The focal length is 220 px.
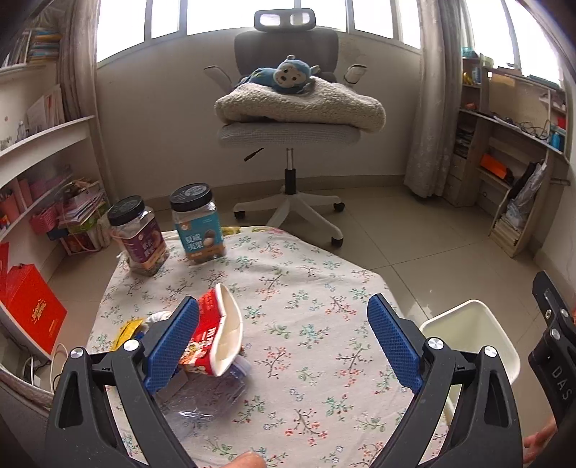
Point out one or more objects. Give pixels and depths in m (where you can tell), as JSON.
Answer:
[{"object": "yellow wrapper", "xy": [126, 331], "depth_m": 0.276}, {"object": "flowered tablecloth", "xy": [295, 287], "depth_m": 0.424}, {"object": "crushed red-and-white instant-noodle cup", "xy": [212, 333], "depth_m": 0.258}, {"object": "clear plastic bottle", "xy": [212, 393]}]

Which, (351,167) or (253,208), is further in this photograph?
(351,167)

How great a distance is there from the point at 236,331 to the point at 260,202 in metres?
0.845

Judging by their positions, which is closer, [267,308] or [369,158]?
[267,308]

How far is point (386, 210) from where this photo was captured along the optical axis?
3.933 feet

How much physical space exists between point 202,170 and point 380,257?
1.082 meters

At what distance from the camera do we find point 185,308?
9.7 centimetres

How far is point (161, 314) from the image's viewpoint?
32.8cm

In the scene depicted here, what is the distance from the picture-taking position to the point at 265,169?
1.307 metres

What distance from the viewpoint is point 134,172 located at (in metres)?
1.116

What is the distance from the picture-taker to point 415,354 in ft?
0.207

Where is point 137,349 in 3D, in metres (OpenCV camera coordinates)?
(-0.054, 0.041, 0.061)

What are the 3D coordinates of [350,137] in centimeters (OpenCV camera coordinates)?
(21.5, -32.3, 63.8)

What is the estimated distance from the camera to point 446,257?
0.846 meters

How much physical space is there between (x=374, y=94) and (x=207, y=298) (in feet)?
4.798

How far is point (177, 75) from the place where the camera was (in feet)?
2.851

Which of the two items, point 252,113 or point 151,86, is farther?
point 151,86

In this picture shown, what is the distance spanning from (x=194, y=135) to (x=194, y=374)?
1210mm
